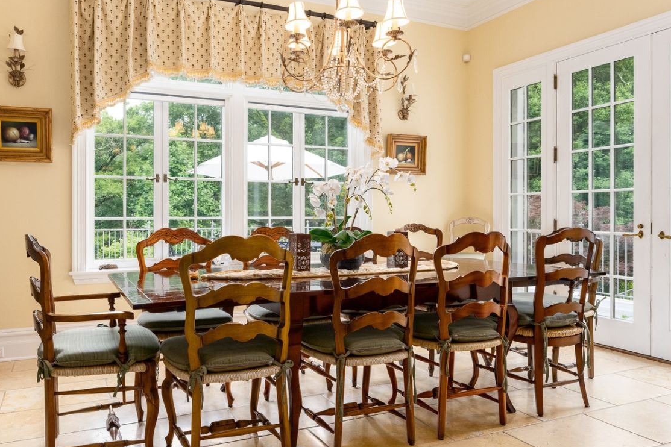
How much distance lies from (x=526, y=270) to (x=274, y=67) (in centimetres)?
274

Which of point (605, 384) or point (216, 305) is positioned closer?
point (216, 305)

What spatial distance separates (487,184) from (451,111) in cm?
88

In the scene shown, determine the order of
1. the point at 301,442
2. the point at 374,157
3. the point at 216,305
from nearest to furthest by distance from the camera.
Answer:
1. the point at 216,305
2. the point at 301,442
3. the point at 374,157

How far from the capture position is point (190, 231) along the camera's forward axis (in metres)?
3.31

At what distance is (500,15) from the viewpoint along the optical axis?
527 centimetres

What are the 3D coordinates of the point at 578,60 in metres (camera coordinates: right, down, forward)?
(2.02, -1.36, 4.47)

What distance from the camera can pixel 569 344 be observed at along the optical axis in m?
2.94

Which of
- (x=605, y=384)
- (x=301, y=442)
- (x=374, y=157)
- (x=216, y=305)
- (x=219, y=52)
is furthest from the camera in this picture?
(x=374, y=157)

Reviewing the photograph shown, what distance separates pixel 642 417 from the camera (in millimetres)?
2838

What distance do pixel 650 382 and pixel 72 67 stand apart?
4.56 m

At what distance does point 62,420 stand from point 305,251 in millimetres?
1548

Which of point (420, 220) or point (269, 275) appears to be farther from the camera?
point (420, 220)

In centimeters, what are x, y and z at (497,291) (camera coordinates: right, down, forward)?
(89, 38, 296)

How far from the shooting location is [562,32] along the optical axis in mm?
4618

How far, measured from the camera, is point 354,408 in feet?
8.02

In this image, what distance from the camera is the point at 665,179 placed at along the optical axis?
12.5ft

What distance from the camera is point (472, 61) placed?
223 inches

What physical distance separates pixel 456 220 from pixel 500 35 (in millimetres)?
1894

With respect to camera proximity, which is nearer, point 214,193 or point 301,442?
point 301,442

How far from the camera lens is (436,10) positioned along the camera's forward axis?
546 centimetres

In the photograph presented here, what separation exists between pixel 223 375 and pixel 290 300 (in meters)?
0.41

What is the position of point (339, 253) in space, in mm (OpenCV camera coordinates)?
(18, 128, 2302)
